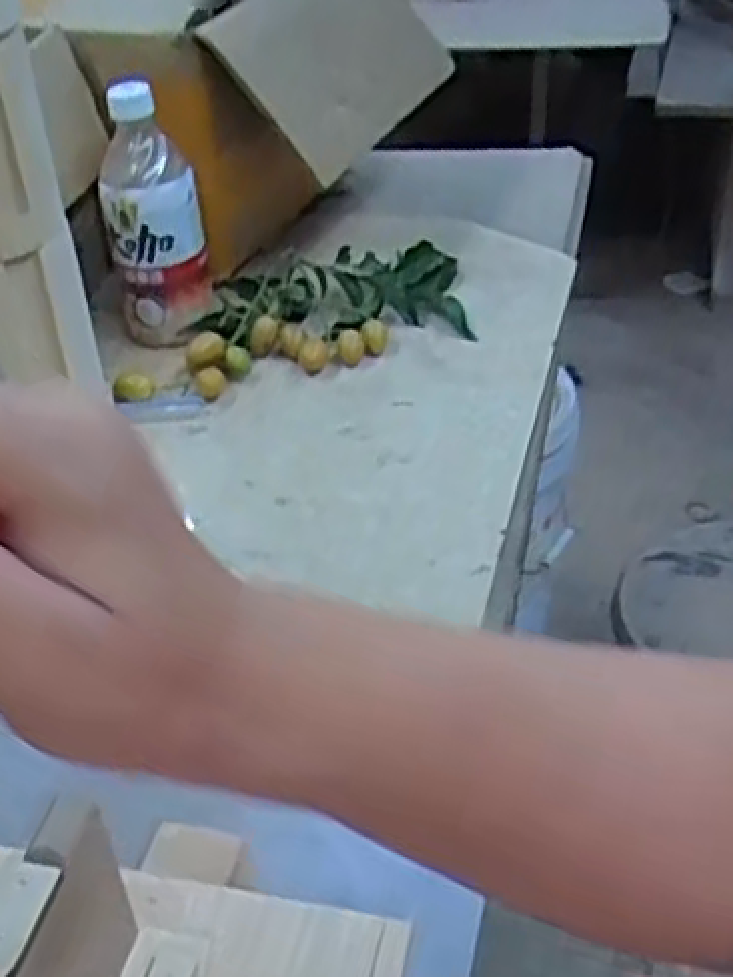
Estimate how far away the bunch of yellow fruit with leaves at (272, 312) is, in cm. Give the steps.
Edges: (113, 388), (463, 305)
Actual span ≈ 26.2 cm
Apparent span = √((463 - 113)² + (388 - 305)²) = 360 px
Focal length ≈ 1130 px
Depth = focal length · actual span / apparent span = 1130 · 26.2 / 360 = 82.2 cm
